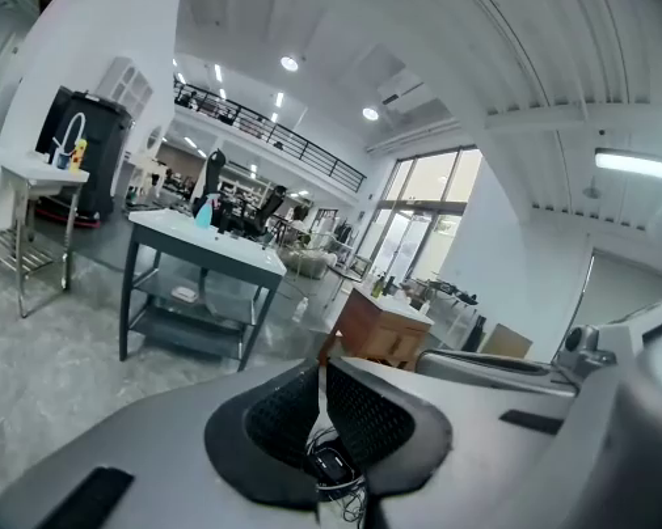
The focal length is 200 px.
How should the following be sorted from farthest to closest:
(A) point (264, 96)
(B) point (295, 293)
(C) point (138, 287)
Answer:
1. (A) point (264, 96)
2. (B) point (295, 293)
3. (C) point (138, 287)

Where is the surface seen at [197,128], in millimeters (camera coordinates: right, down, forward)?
(-4094, -4223, 4632)

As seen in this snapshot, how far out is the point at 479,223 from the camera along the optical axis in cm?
323.5

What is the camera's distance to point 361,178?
7280 mm

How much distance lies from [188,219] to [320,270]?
2390 mm

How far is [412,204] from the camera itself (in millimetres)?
5228

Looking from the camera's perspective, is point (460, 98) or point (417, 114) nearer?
point (460, 98)

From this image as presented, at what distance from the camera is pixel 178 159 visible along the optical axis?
18.344ft

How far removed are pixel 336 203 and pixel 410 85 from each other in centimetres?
470.8

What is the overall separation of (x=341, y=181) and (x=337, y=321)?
655.5 centimetres

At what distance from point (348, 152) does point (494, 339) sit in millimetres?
7139

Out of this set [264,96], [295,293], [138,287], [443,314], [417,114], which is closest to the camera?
[138,287]

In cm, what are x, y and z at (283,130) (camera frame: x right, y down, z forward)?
(-157.8, -462.7, 589.0)

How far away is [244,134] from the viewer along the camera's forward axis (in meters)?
5.17

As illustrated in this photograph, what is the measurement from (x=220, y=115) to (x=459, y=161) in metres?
7.14

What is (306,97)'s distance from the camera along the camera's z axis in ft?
17.80

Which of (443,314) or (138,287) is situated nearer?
(138,287)

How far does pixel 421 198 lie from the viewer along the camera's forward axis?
5.07m

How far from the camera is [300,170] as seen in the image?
6.20 metres

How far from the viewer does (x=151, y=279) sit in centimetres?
81.2

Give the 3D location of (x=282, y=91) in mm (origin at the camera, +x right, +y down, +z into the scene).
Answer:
(-1565, -5866, 5246)

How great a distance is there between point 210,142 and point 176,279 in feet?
22.19

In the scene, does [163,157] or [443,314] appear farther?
[163,157]
